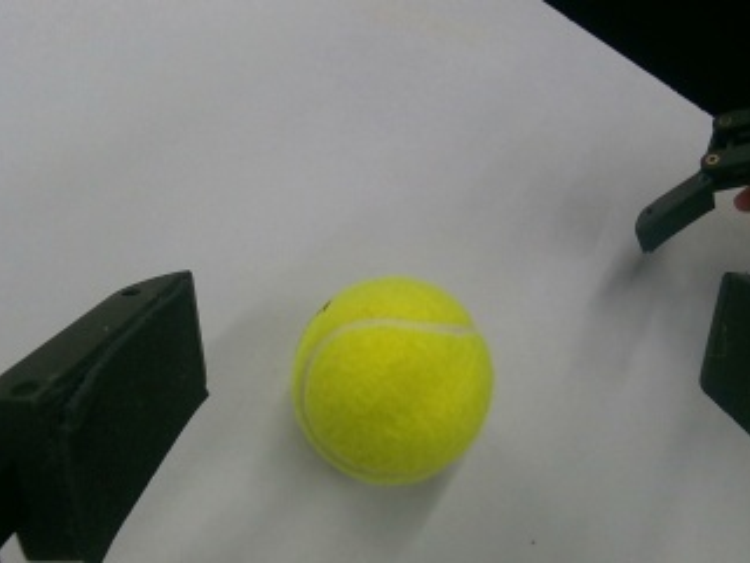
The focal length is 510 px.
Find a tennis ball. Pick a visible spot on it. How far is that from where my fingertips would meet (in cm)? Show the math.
Where the fingertips would meet: pixel (444, 290), depth ≈ 11.2 cm
Tennis ball: pixel (392, 362), depth ≈ 14.0 cm
Ahead = object depth - fingertip depth = 14.0 - 11.2 = 2.8 cm
Right of the fingertips ≈ -1.2 cm
Down from the fingertips ≈ 2.0 cm
Straight-line distance = √(ahead² + right² + down²) = √(2.8² + (-1.2)² + 2.0²) = 3.6 cm
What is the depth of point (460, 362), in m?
0.147
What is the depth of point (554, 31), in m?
0.376
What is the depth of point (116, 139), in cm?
22.3
